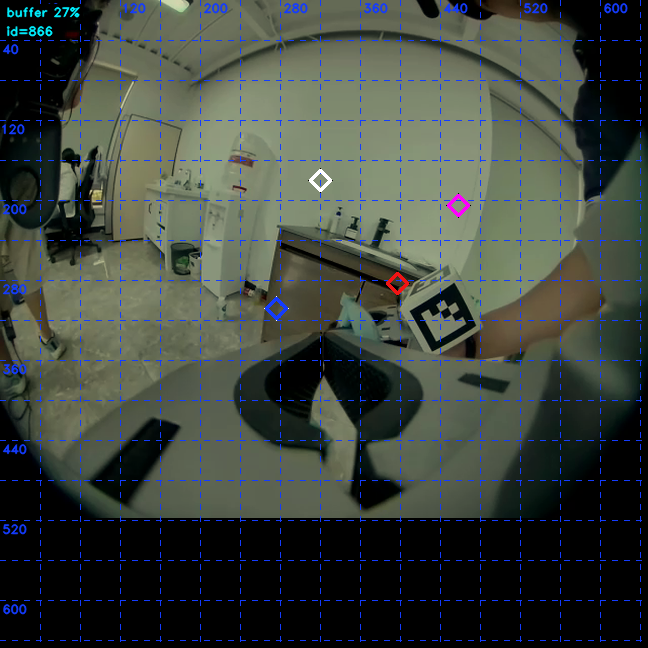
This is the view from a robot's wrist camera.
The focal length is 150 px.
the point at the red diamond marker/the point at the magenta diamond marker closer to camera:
The point at the red diamond marker
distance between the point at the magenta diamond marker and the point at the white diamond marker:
36.7 inches
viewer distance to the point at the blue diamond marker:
27.7 inches
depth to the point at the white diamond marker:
39.6 inches
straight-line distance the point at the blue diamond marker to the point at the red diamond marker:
21.5 inches
